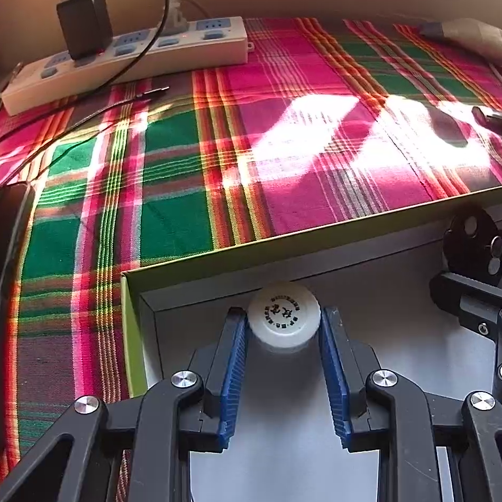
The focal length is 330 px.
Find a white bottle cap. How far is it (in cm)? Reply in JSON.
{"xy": [283, 314], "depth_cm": 11.6}
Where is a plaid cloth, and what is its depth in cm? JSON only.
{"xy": [339, 121], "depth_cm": 21.4}
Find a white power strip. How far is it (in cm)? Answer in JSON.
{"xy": [216, 42], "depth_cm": 24.2}
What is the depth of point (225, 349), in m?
0.092
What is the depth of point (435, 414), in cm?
6.5
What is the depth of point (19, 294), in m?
0.130
